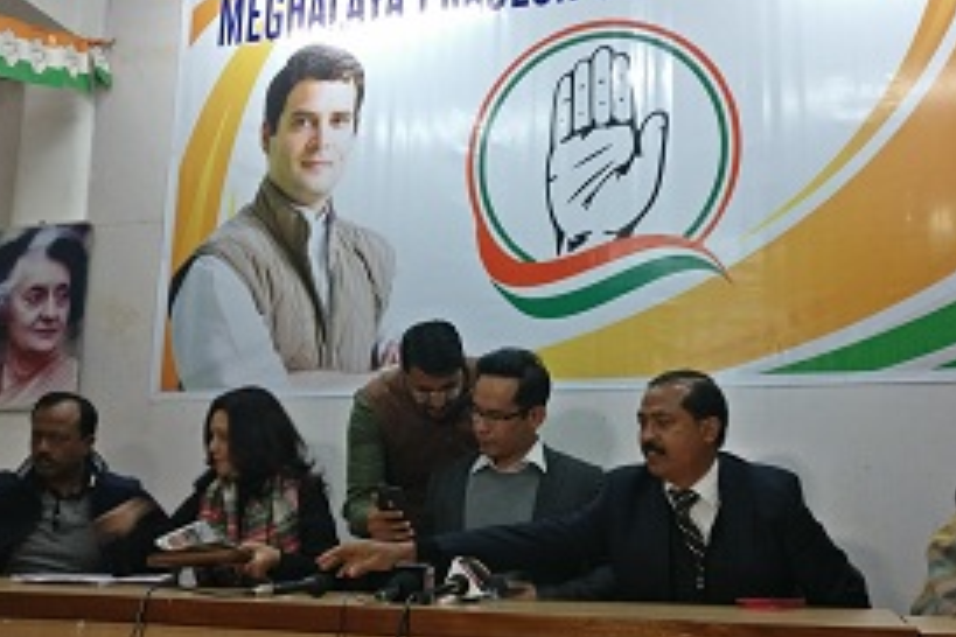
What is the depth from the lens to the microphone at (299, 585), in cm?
217.0
